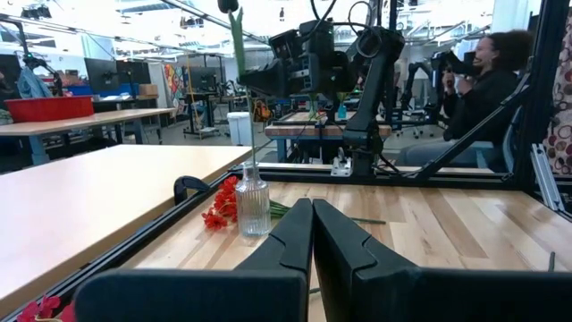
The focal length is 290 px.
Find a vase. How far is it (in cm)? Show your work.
Pixel: (253, 192)
Edge pixels: (250, 162), (255, 235)
Apparent span = √((255 - 250)² + (235 - 162)²) = 73 px
True span ≈ 12.6 cm
Depth = focal length · true span / apparent span = 290 · 12.6 / 73 = 50.1 cm
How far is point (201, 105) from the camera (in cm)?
548.4
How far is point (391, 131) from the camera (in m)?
1.677
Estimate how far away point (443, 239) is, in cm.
47.5
